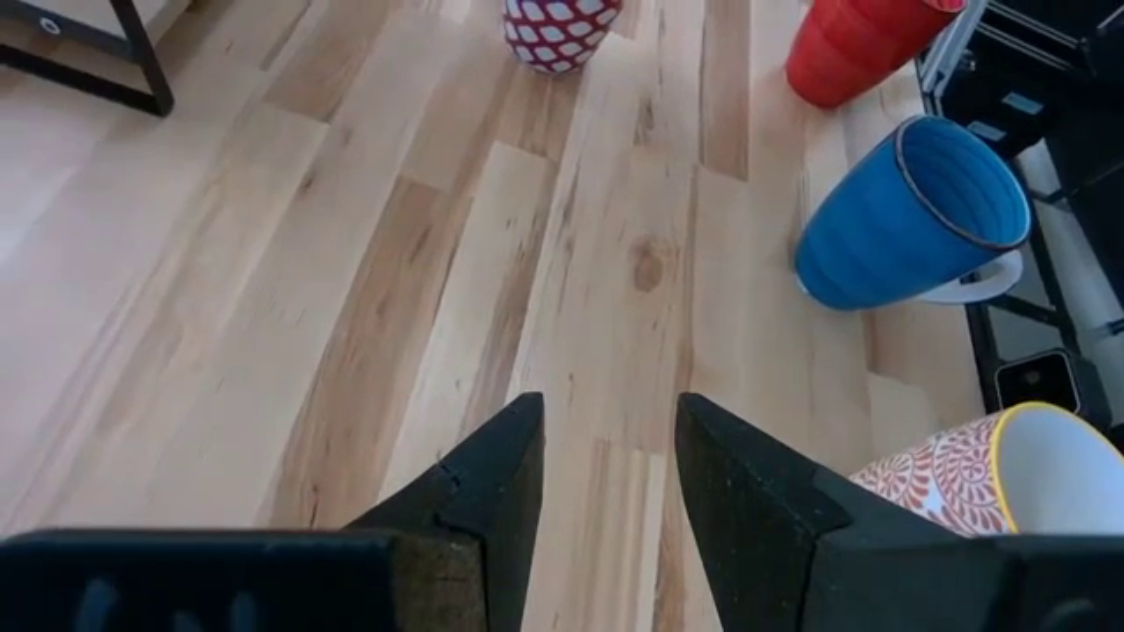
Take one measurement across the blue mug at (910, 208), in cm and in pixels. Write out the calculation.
Actual span ≈ 9.9 cm
Opposite edges: (905, 122), (916, 298)
Span in pixels = sqrt((916 - 905)^2 + (298 - 122)^2) = 176 px
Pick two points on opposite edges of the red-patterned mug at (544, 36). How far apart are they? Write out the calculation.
Actual span ≈ 6.5 cm
Opposite edges: (506, 36), (605, 36)
Span in pixels = 605 - 506 = 99 px
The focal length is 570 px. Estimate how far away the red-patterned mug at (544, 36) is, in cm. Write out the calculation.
Distance = focal length * actual span / span in pixels = 570 * 6.5 / 99 = 37.4 cm
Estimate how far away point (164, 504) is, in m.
0.22
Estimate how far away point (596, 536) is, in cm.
26.5
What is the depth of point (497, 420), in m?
0.09
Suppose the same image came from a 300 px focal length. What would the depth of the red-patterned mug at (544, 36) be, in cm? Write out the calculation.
Distance = focal length * actual span / span in pixels = 300 * 6.5 / 99 = 19.7 cm
